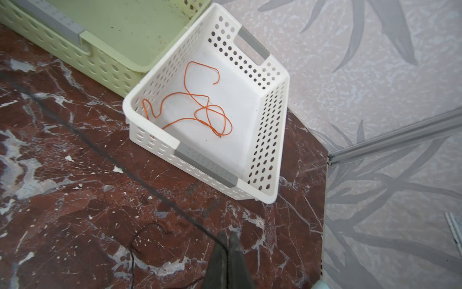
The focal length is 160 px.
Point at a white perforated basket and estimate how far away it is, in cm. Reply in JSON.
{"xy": [267, 139], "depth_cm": 30.4}
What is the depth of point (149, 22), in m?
0.313
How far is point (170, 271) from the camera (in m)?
0.201
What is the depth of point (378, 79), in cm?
39.1
